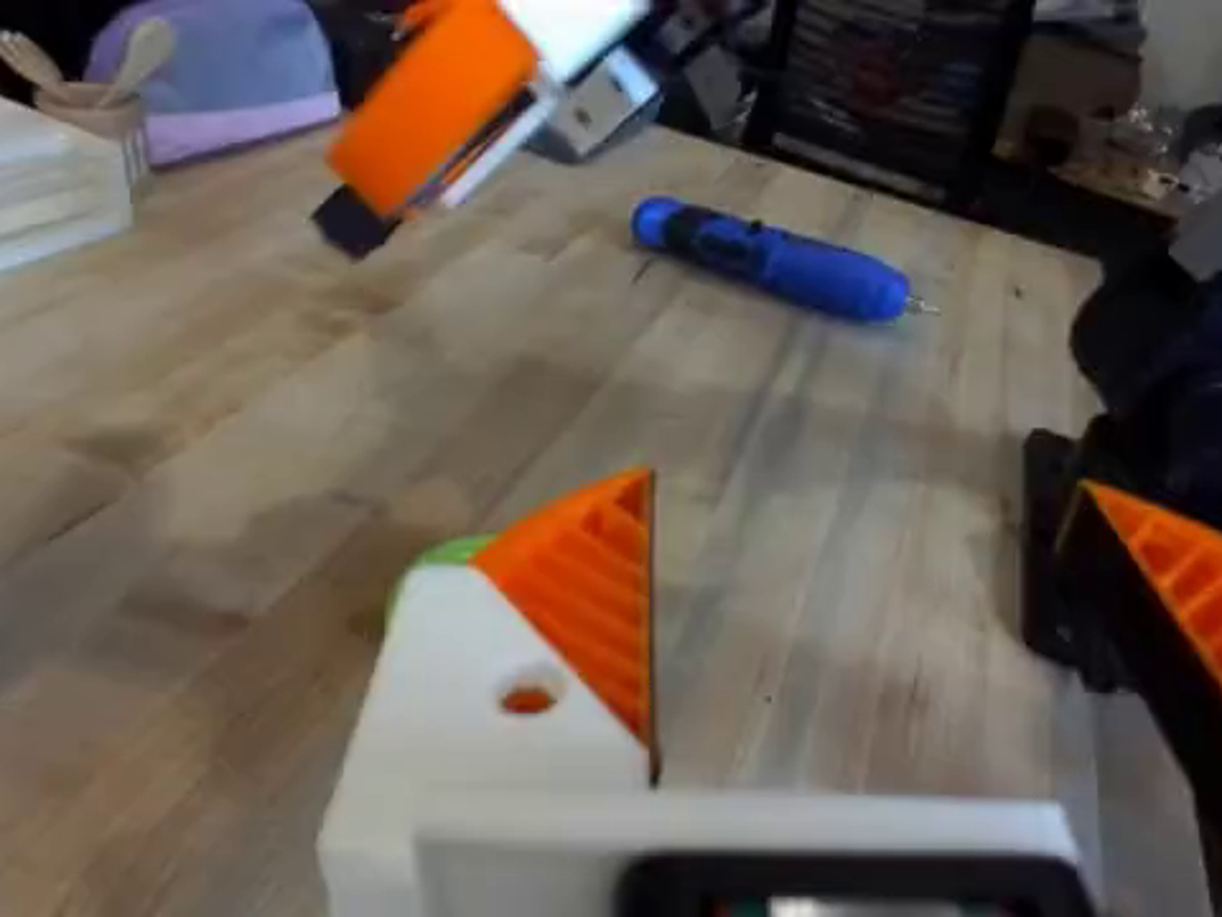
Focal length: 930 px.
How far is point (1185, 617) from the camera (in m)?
0.130
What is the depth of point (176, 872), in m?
0.276
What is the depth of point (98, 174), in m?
0.568
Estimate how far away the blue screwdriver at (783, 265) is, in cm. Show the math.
Physical size ≈ 23.8 cm
Endpoints: (629, 218), (926, 310)
Apparent size = √((926 - 629)² + (310 - 218)²) = 311 px
Distance = focal length · physical size / apparent size = 930 · 23.8 / 311 = 71.2 cm
